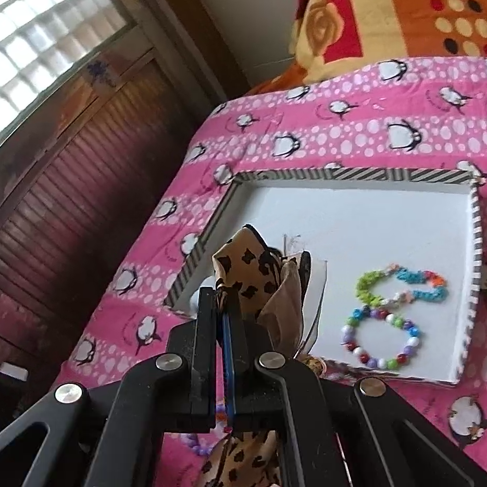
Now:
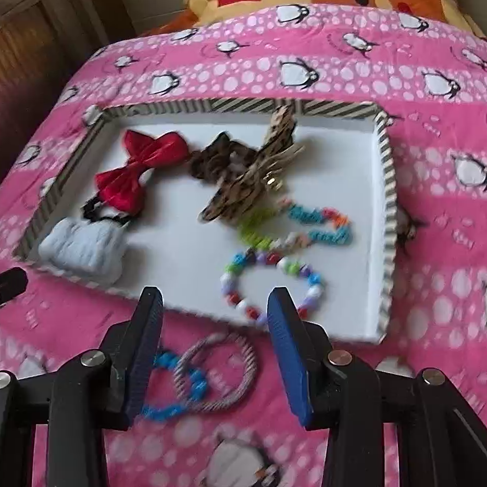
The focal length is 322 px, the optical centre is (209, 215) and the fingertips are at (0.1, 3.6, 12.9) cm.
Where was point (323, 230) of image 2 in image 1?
[424, 289]
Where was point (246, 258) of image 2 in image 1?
[363, 313]
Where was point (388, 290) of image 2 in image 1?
[467, 341]
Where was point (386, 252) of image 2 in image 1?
[470, 308]
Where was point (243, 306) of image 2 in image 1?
[357, 352]
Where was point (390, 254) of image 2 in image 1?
[473, 309]
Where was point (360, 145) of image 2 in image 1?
[457, 208]
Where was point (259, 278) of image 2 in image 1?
[371, 330]
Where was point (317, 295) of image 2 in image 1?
[415, 344]
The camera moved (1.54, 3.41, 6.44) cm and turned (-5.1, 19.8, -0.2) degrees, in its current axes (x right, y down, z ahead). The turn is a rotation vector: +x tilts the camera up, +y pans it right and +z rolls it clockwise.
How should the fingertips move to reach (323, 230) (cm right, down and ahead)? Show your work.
Same point in image 1: (424, 289)
Lens distortion: too large to triangulate
Estimated depth ≈ 25.0 cm
Right of the camera ≈ 9.3 cm
Down from the camera ≈ 1.2 cm
From the fingertips = (right, down, depth) - fingertips = (9.3, 1.2, 25.0) - (0.1, 3.6, 12.9) = (9.2, -2.4, 12.1) cm
Between the fingers? no
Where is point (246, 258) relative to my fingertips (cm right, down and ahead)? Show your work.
Same point in image 1: (363, 313)
Lens distortion: too large to triangulate
Estimated depth ≈ 24.9 cm
Right of the camera = (x - centre x) · depth / focal length = (246 - 209) · 24.9 / 322 = 2.9 cm
Down from the camera = (y - centre y) · depth / focal length = (258 - 215) · 24.9 / 322 = 3.3 cm
From the fingertips = (right, down, depth) - fingertips = (2.9, 3.3, 24.9) - (0.1, 3.6, 12.9) = (2.8, -0.3, 12.0) cm
Between the fingers? no
